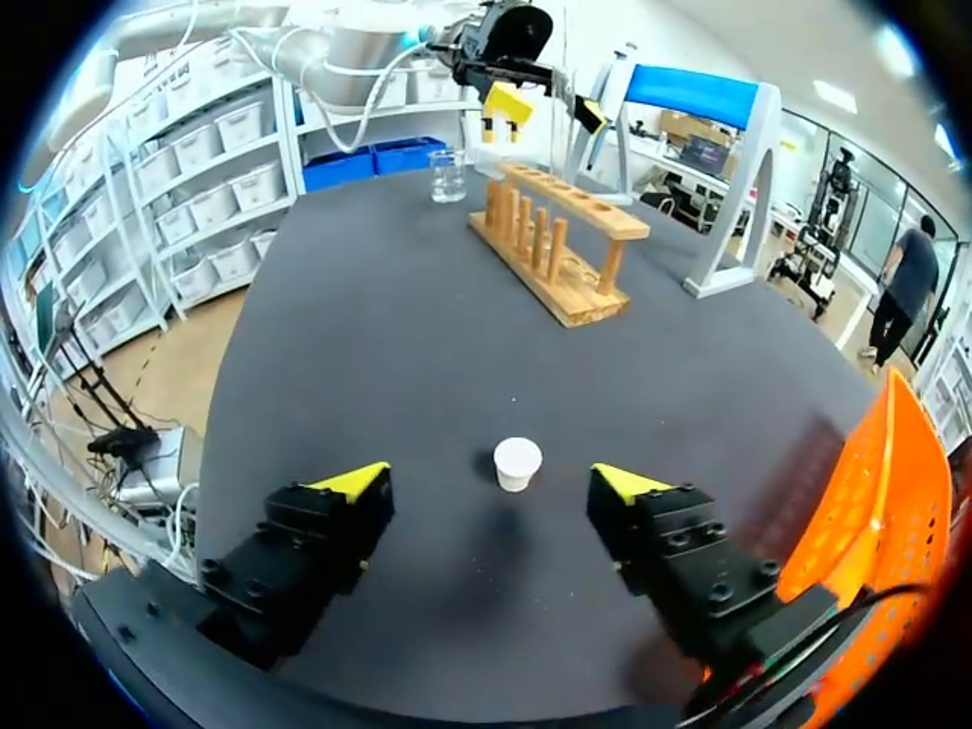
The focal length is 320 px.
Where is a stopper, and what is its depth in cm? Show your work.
Pixel: (518, 460)
Endpoints: (494, 465), (541, 465)
Size in the image = 541 - 494 = 47 px
True size ≈ 2.2 cm
Distance from the camera = focal length · true size / size in the image = 320 · 2.2 / 47 = 15.0 cm
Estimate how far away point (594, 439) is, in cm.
18.1
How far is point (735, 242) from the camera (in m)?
2.631
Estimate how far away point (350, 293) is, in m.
0.290
